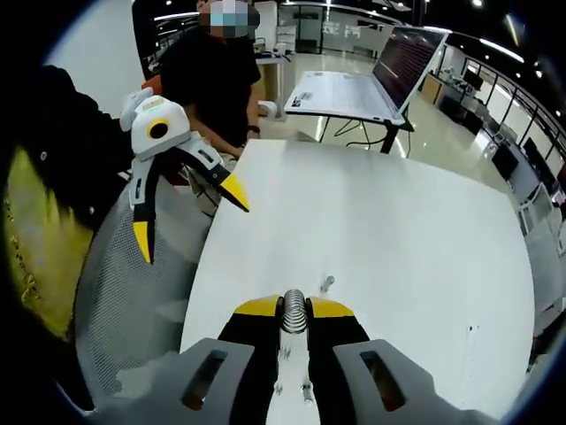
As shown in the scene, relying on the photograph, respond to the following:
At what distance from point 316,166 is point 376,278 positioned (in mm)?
284

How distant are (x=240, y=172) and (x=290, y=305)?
382 mm

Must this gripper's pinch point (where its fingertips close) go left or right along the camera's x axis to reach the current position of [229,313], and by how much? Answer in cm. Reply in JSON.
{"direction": "left", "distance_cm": 10.2}

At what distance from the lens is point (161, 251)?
0.871 feet

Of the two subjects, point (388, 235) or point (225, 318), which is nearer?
point (225, 318)

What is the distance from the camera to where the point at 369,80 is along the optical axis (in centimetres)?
45.1

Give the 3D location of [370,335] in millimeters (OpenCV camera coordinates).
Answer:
(128, 191, 238)

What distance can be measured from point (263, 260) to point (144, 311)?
24.1 cm

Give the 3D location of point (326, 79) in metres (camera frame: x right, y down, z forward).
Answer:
(0.111, -0.418, 0.452)

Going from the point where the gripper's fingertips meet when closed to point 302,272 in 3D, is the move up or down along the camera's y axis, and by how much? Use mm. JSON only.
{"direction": "down", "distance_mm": 30}

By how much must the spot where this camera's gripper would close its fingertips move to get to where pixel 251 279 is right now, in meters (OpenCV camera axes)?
(-0.068, 0.042, 0.169)

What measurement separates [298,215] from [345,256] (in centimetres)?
11.8

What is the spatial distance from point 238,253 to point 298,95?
38.0 cm

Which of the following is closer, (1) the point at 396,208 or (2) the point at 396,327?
(2) the point at 396,327

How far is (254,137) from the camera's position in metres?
0.757

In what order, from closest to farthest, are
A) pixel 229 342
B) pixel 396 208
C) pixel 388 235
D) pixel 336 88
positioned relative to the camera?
pixel 229 342 → pixel 388 235 → pixel 396 208 → pixel 336 88

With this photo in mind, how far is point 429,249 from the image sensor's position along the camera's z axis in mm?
316

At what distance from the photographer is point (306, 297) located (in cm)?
27.8

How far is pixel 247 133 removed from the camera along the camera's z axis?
77.1 cm

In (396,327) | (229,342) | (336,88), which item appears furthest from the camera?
(336,88)

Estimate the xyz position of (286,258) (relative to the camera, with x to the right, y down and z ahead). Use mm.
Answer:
(-7, 71, 315)

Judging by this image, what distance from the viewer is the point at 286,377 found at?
20.5cm

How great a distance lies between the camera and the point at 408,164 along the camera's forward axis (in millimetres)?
456

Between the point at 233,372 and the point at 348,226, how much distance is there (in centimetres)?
33.5

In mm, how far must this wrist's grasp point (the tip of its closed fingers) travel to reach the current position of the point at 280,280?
175

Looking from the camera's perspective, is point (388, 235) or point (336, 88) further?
point (336, 88)

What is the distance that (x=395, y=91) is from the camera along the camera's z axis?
30.4cm
